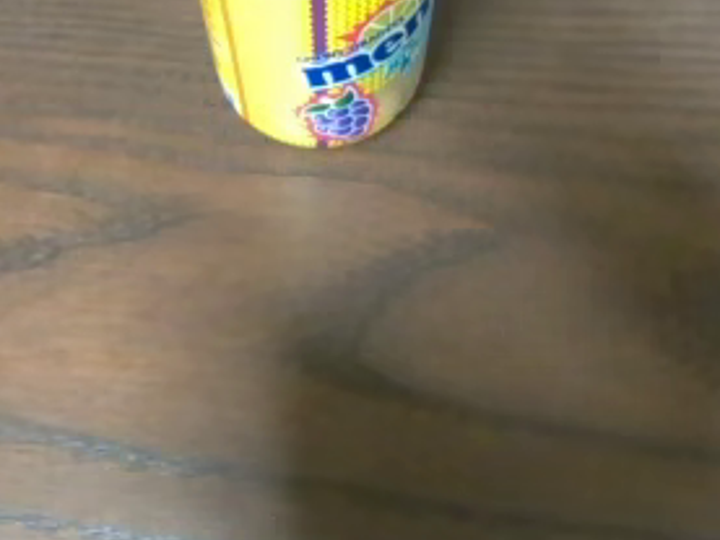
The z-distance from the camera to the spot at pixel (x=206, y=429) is 204 millimetres.
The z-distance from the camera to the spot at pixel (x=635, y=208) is 225 millimetres.
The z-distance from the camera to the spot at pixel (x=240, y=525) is 197 millimetres.
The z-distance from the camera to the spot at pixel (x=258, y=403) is 206 millimetres.
